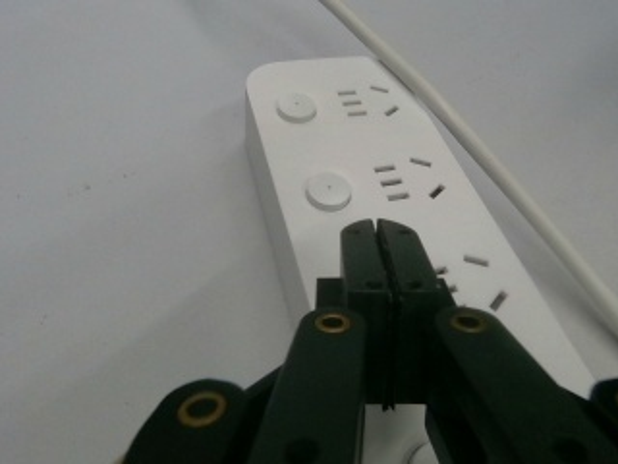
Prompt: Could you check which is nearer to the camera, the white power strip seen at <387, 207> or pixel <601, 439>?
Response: pixel <601, 439>

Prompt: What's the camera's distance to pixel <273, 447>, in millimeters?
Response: about 49 millimeters

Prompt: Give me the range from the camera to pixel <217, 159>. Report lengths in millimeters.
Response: about 181 millimeters

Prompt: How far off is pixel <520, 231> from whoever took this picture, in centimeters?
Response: about 17.0 centimeters

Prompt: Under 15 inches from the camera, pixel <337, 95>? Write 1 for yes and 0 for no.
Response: 1

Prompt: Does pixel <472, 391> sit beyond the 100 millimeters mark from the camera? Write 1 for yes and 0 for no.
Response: 0

